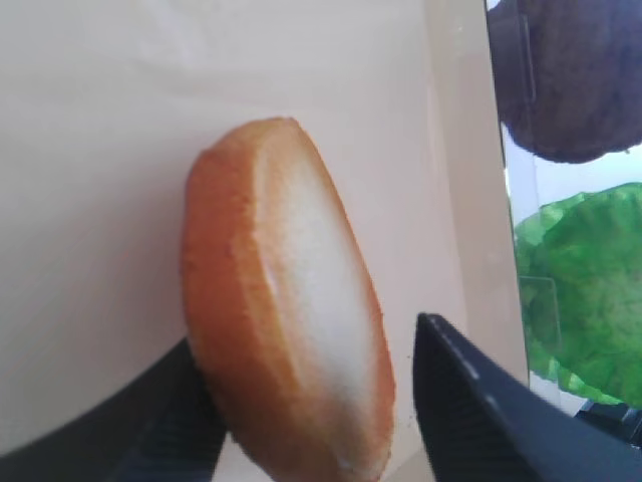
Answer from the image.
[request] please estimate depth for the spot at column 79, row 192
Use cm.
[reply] That's 12.3 centimeters.
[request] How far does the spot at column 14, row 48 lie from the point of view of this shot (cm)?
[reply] It's about 11.4 centimeters away.
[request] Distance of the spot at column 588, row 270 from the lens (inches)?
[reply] 9.4 inches, roughly.
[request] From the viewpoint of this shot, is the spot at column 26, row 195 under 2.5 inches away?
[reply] No
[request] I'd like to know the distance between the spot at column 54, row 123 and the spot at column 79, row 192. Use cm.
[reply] 1.7 centimeters
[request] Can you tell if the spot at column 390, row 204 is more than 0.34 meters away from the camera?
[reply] No
